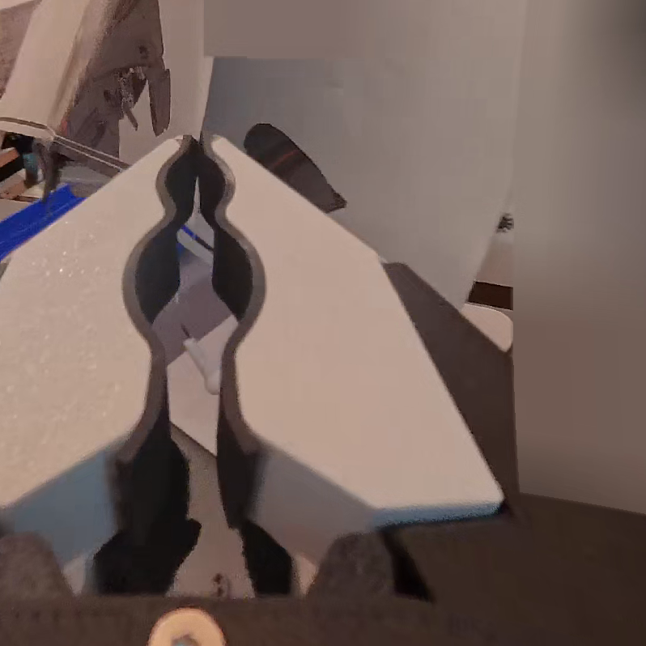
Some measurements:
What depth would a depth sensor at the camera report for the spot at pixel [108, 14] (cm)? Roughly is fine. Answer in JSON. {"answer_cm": 22}
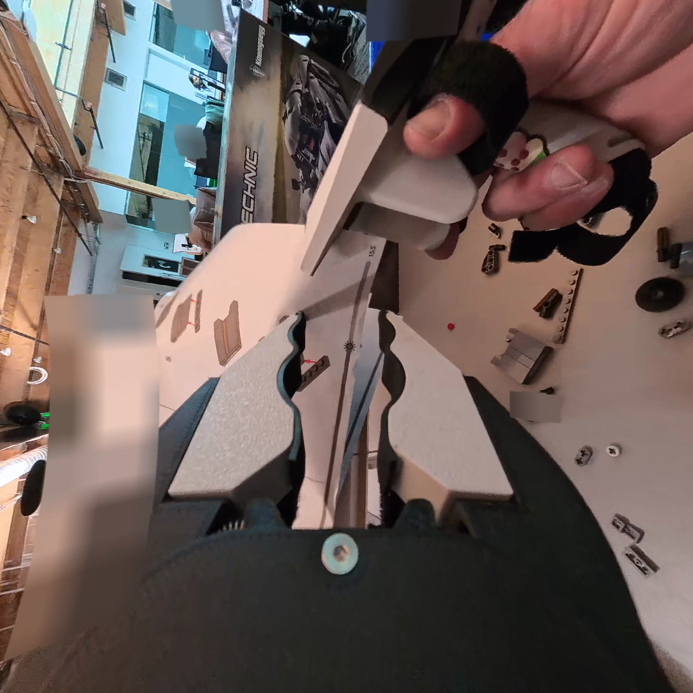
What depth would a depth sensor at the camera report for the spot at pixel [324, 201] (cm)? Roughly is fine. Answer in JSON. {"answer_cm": 12}
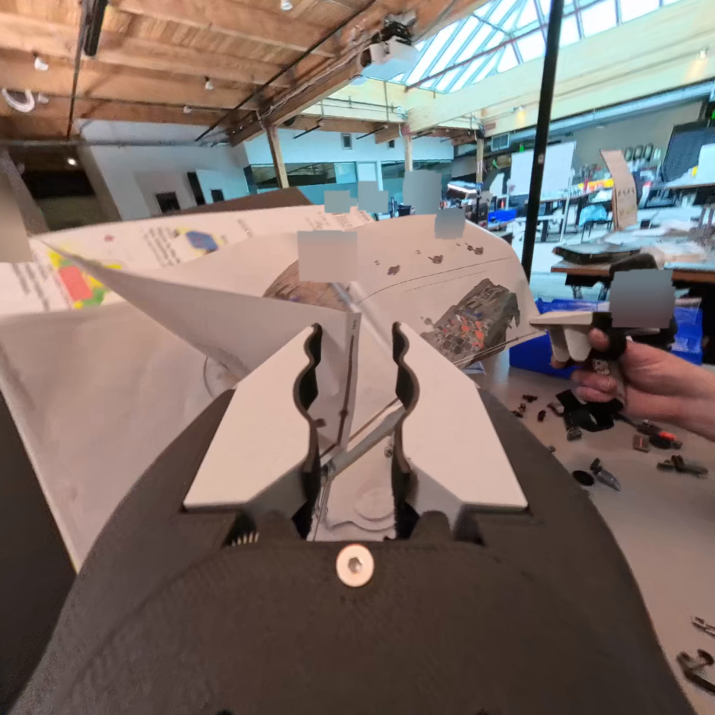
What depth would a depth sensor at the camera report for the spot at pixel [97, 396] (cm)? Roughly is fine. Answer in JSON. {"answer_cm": 21}
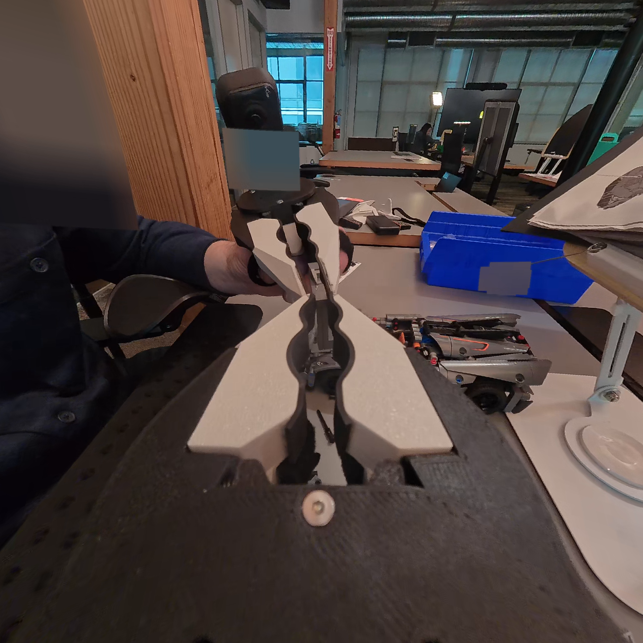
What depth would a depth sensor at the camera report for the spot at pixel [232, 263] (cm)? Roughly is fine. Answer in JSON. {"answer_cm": 34}
